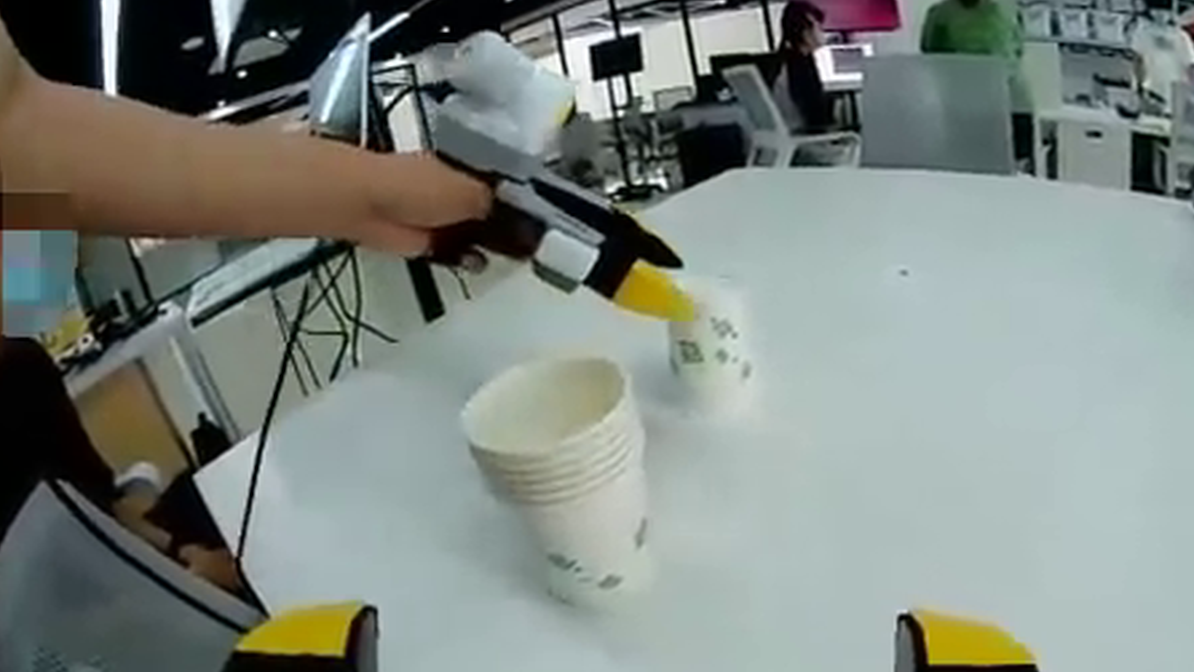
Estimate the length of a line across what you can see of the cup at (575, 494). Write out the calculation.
Actual span: about 12.1 cm
Edge pixels: (531, 361), (611, 600)
Span in pixels = sqrt((611 - 531)^2 + (600 - 361)^2) = 252 px
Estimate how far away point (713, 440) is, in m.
0.37
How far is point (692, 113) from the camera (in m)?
4.18
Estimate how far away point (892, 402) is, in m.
0.36
